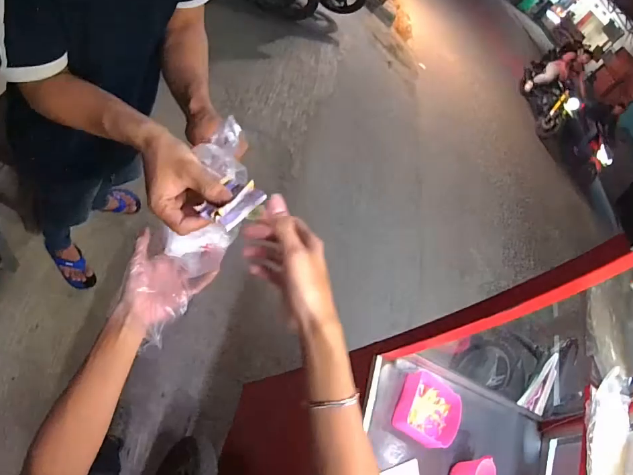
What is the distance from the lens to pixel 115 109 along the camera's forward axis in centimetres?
45.6

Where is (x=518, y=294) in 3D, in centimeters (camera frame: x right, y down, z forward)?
(29.2, 7.5, 53.6)

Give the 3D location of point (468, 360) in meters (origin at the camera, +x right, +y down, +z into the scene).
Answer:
(0.855, 0.648, 2.090)

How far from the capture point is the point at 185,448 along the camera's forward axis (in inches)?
46.21

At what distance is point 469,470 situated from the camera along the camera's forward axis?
2.239 ft

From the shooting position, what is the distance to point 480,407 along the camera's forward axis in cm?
85.5

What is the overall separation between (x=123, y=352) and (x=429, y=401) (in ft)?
2.003

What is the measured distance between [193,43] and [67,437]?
61.0cm

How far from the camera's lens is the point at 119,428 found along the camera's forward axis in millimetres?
1167

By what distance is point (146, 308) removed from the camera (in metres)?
0.487

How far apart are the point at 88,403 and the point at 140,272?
0.188 meters

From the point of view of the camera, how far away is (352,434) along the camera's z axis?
385 millimetres

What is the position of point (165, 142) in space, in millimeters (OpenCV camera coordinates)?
(-167, -109, 436)

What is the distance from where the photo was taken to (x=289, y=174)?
2288 mm

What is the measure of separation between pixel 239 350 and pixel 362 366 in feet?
3.300

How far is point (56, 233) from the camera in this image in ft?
4.305
